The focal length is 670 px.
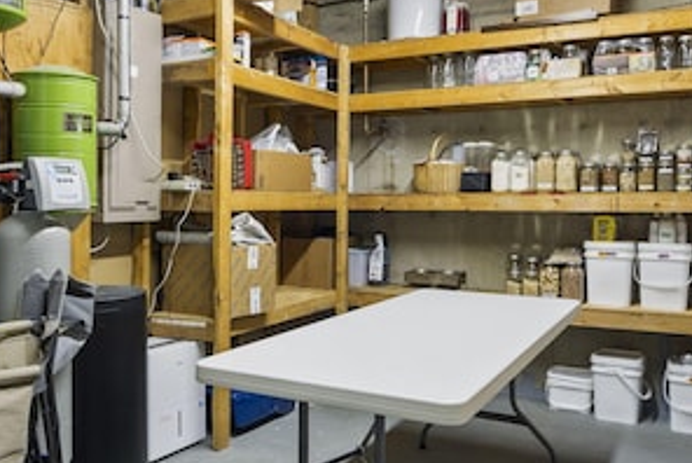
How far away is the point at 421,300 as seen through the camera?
2942 mm

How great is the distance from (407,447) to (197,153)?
69.9 inches

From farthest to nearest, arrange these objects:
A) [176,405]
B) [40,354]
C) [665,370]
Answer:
[665,370], [176,405], [40,354]

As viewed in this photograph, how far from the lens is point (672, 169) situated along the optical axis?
3.62 metres

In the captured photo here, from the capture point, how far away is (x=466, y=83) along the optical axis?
418 cm

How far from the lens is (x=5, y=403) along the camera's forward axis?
1781mm

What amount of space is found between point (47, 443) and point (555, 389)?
2.77m

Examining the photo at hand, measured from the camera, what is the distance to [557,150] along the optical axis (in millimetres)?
4205

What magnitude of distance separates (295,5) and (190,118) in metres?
0.88

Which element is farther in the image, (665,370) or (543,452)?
(665,370)

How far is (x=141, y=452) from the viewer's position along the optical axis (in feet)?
8.50

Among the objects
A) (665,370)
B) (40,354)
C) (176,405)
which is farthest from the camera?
(665,370)

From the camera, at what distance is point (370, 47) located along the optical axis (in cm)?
410

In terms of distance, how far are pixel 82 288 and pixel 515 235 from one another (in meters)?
2.88

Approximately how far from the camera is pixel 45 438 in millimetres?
2035

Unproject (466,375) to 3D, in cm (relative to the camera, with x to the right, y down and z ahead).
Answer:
(29, 34, 166)

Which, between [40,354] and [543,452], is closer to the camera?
[40,354]

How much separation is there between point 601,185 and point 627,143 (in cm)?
46

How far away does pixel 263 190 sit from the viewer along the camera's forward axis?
11.1 ft

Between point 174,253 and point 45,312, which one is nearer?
point 45,312

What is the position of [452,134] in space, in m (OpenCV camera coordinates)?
(0.70, -0.66, 4.51)

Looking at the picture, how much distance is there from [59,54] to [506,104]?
2.44m

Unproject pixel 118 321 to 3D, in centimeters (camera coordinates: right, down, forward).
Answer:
(-85, 33, 246)
